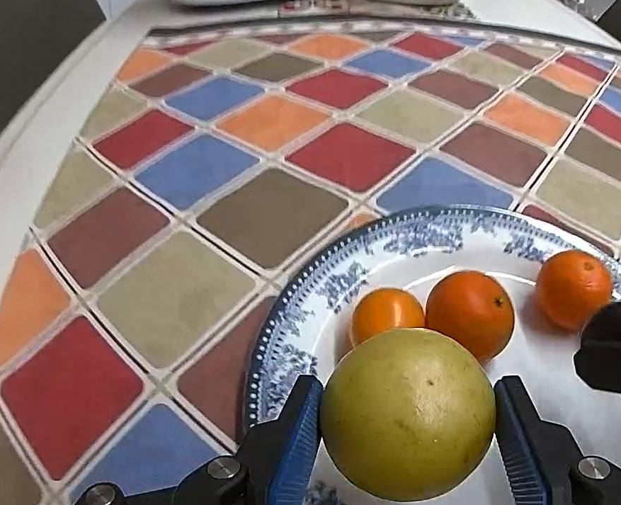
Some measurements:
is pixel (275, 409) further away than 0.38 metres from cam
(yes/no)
No

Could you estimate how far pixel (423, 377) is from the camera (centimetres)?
About 9.0 centimetres from the camera.

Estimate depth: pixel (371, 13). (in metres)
Depth: 0.523 metres.

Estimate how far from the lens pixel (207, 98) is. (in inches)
Pixel (207, 98) sits about 14.1 inches away.

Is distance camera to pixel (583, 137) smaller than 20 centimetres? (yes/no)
No

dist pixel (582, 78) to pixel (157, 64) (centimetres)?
The distance is about 48.6 centimetres.

